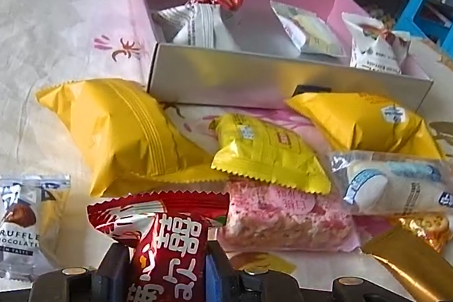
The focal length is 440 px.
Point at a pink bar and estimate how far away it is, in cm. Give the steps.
Pixel: (286, 222)
Opposite edges: (287, 251), (292, 190)
Size in pixels = √((292 − 287)² + (251 − 190)²) = 61 px
True size ≈ 3.3 cm
Depth = focal length × true size ÷ size in pixels = 440 × 3.3 ÷ 61 = 23.8 cm
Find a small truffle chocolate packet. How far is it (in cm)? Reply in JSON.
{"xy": [24, 228], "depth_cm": 19.5}
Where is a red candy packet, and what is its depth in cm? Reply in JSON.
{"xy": [164, 269], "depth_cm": 12.7}
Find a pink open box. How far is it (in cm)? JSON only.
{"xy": [286, 79], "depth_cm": 30.9}
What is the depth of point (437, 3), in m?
1.322
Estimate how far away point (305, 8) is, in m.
0.480
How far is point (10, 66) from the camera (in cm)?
31.3
